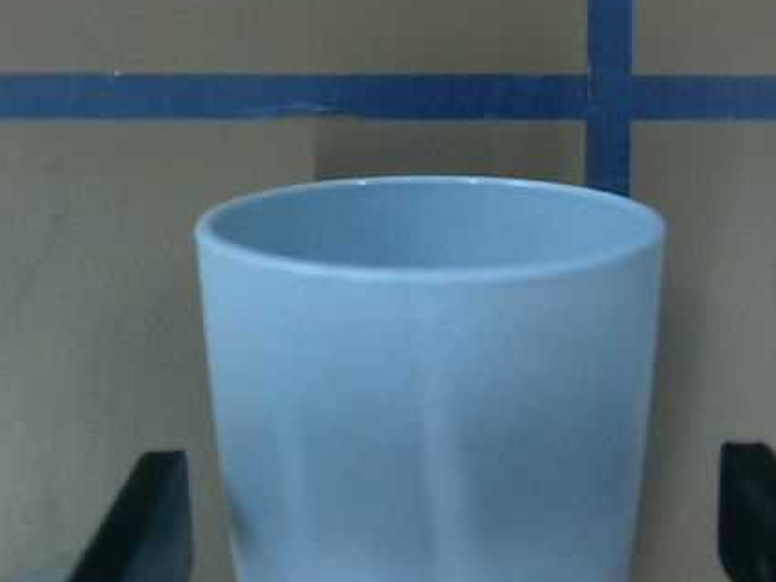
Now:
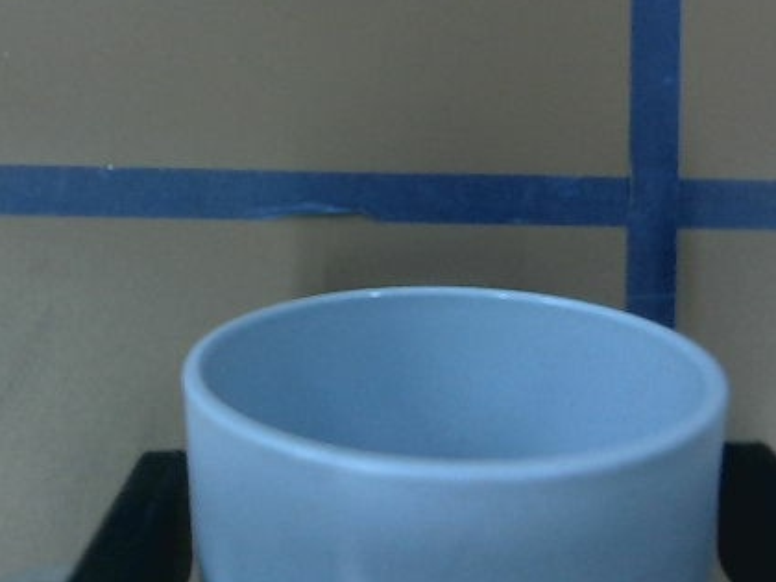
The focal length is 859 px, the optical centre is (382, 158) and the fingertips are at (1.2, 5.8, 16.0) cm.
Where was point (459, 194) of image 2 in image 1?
[434, 93]
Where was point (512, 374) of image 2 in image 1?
[485, 248]
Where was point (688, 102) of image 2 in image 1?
[639, 7]
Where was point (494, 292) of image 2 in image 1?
[467, 179]
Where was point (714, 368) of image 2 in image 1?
[654, 216]
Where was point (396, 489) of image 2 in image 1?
[382, 292]
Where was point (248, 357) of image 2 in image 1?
[251, 227]
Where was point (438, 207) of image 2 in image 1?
[416, 105]
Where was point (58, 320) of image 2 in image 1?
[73, 214]
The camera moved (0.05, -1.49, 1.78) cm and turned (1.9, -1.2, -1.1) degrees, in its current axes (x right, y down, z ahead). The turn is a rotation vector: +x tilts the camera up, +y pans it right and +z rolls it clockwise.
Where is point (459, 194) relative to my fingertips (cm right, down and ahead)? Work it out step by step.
Same point in image 1: (434, 93)
Lens distortion: small
Without the rotation = (434, 93) rotated by (-1.9, 1.2, 1.1) degrees = (453, 123)
Shift in y = 123 - 194 = -71 px
Pixels from centre = 123 - 158 = -35 px
Depth = (focal length × move down - pixels from centre × move ahead) / shift = (859 × (-1.49) - (-35) × 1.78) / (-71) = (-1279.91 - (-62.3)) / (-71) = -1217.61 / (-71) = 17.1 cm
Right of the camera = (x - centre x) × depth / focal length = (459 - 382) × 17.1 / 859 = 1.5 cm
Down from the camera = (y - centre y) × depth / focal length = (194 - 158) × 17.1 / 859 = 0.7 cm
From the fingertips = (right, down, depth) - fingertips = (1.5, 0.7, 17.1) - (1.2, 5.8, 16.0) = (0.3, -5.1, 1.1) cm
Between the fingers? no
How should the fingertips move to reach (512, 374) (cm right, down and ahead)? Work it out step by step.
Same point in image 1: (485, 248)
Lens distortion: small
Without the rotation = (485, 248) rotated by (-1.9, 1.2, 1.1) degrees = (502, 279)
Shift in y = 279 - 374 = -95 px
Pixels from centre = 279 - 158 = 121 px
Depth = (focal length × move down - pixels from centre × move ahead) / shift = (859 × (-1.49) - 121 × 1.78) / (-95) = (-1279.91 - 215.38) / (-95) = -1495.29 / (-95) = 15.7 cm
Right of the camera = (x - centre x) × depth / focal length = (512 - 382) × 15.7 / 859 = 2.4 cm
Down from the camera = (y - centre y) × depth / focal length = (374 - 158) × 15.7 / 859 = 3.9 cm
From the fingertips = (right, down, depth) - fingertips = (2.4, 3.9, 15.7) - (1.2, 5.8, 16.0) = (1.2, -1.9, -0.3) cm
Between the fingers? maybe
